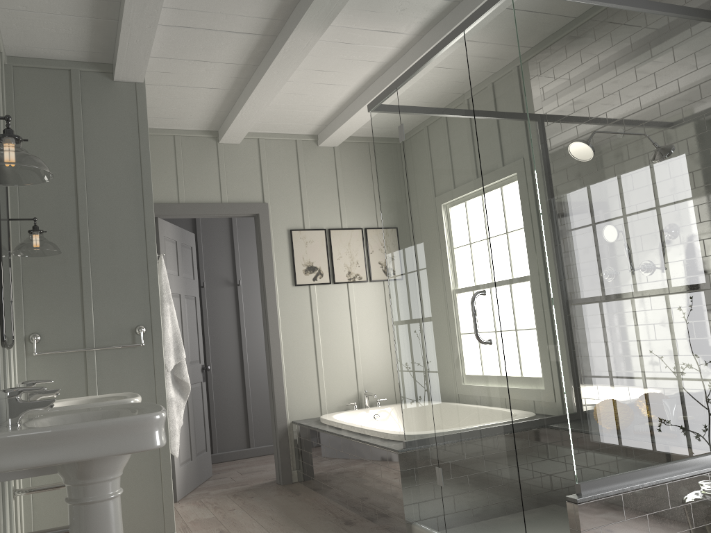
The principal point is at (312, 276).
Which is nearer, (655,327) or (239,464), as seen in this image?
(655,327)

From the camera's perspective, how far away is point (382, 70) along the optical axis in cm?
402

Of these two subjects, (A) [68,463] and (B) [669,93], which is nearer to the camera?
(A) [68,463]

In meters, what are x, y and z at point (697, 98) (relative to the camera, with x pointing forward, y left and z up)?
(2.63, -1.65, 0.76)

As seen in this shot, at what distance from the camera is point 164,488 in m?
3.40

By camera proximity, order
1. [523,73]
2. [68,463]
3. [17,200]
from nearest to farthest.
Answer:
1. [68,463]
2. [523,73]
3. [17,200]

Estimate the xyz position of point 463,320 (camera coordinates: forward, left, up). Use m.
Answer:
(2.72, -0.67, -0.20)

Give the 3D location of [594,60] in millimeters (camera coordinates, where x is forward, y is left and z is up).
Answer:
(2436, -1121, 858)

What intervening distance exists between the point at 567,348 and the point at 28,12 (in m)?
2.87

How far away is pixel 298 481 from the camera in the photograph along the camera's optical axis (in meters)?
4.70

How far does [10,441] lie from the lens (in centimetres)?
175

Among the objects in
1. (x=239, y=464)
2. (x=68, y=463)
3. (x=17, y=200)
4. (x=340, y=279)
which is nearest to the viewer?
(x=68, y=463)

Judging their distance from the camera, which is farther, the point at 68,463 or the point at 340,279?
the point at 340,279

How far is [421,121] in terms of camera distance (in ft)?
9.68

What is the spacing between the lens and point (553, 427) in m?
2.23

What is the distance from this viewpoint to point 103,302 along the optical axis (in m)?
3.42

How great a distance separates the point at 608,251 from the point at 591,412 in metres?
0.61

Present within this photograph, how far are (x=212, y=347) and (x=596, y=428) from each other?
167 inches

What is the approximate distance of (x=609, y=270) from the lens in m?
2.32

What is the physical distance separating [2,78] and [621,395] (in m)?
3.29

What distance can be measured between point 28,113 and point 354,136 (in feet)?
8.93

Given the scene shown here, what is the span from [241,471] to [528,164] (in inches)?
156

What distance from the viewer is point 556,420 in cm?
222
